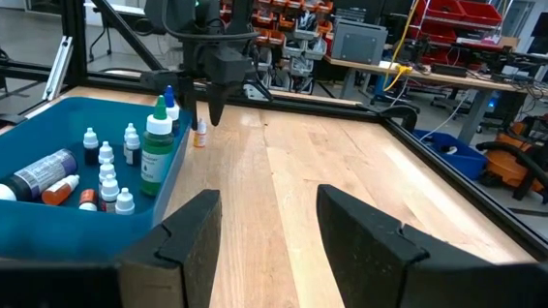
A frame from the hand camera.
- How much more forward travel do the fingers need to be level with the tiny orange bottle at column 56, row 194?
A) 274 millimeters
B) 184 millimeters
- B
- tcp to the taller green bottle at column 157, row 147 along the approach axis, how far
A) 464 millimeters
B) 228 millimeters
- B
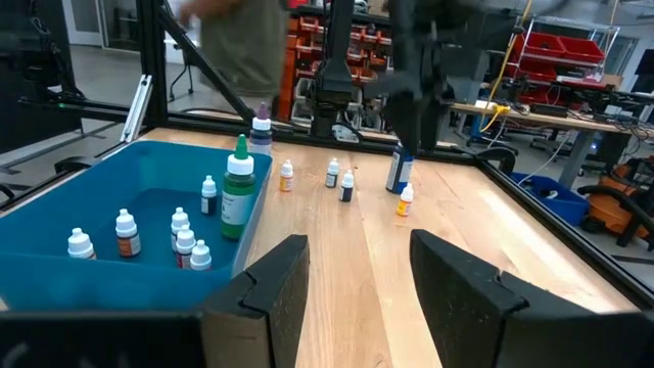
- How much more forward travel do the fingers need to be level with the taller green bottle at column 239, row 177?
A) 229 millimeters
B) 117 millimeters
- A
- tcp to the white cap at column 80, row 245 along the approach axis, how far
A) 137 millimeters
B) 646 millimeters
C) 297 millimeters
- A
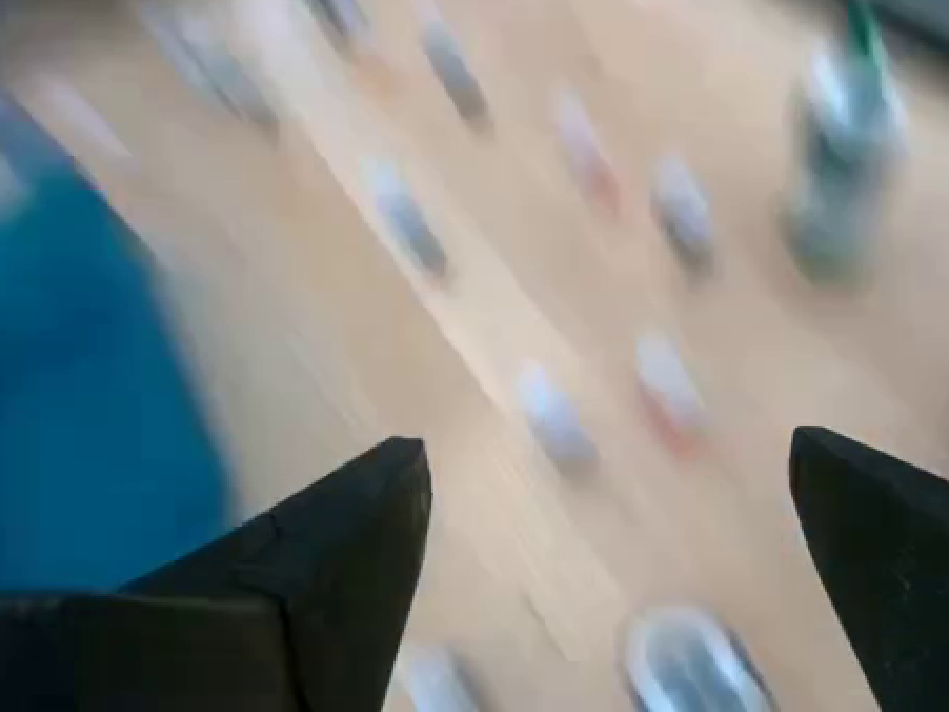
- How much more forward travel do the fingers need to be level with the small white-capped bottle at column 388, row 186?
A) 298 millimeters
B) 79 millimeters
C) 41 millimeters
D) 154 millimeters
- A
